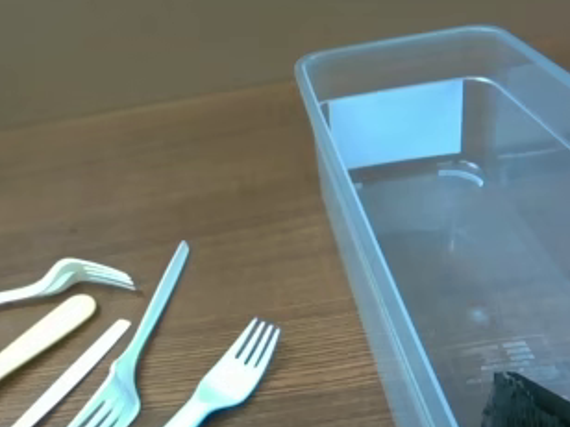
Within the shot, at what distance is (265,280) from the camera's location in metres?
0.370

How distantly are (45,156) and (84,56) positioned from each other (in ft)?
0.353

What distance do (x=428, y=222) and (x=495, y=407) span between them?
307mm

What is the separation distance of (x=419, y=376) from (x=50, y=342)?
23.2cm

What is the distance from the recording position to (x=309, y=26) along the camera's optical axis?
582 millimetres

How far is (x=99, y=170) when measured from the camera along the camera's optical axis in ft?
1.651

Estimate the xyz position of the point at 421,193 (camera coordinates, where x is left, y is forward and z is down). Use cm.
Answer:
(-9.1, 42.5, -1.4)

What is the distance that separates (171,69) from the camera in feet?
1.919

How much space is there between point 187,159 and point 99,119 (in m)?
0.148

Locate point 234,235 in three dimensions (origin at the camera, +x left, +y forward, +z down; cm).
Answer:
(3.6, 40.9, 1.5)

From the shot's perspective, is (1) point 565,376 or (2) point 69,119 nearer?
(1) point 565,376

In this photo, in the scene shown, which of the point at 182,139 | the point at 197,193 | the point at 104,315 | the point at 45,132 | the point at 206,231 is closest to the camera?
the point at 104,315

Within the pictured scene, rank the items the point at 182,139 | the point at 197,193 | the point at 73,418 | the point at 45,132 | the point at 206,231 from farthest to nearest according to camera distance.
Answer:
1. the point at 45,132
2. the point at 182,139
3. the point at 197,193
4. the point at 206,231
5. the point at 73,418

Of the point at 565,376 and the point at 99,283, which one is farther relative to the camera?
the point at 99,283

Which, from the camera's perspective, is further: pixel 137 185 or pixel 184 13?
pixel 184 13

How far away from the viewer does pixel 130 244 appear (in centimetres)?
41.1

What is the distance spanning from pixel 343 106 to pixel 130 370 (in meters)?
0.218

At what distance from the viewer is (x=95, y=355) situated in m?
0.328

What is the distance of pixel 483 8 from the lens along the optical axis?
59.8 centimetres

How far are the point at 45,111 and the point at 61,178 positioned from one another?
13.1cm

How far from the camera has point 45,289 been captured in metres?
0.374

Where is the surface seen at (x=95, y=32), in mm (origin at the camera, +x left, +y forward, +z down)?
(182, 551, -174)

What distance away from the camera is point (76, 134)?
1.863 ft
